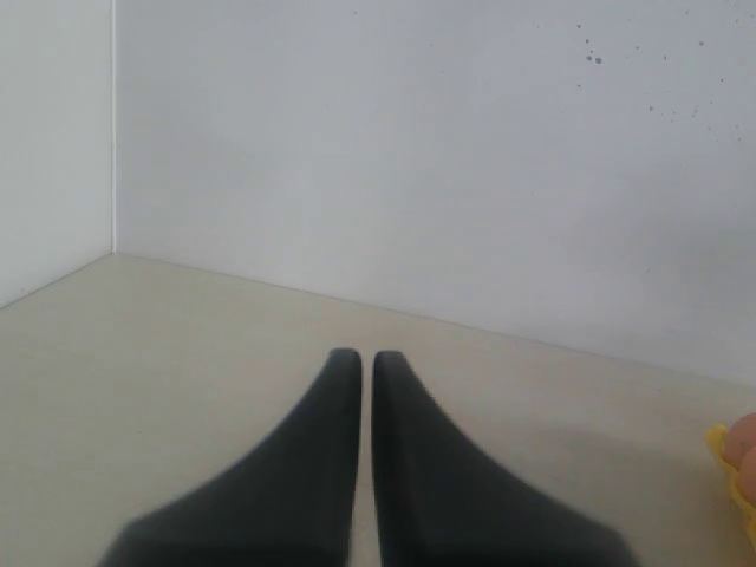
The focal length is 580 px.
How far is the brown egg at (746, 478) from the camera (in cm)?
35.6
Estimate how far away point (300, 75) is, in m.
0.514
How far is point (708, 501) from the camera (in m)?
0.377
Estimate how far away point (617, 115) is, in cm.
48.4
